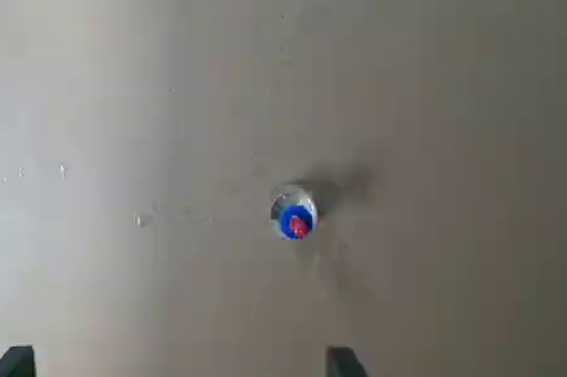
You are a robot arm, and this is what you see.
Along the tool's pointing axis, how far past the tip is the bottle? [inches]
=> approx. 14.2 inches
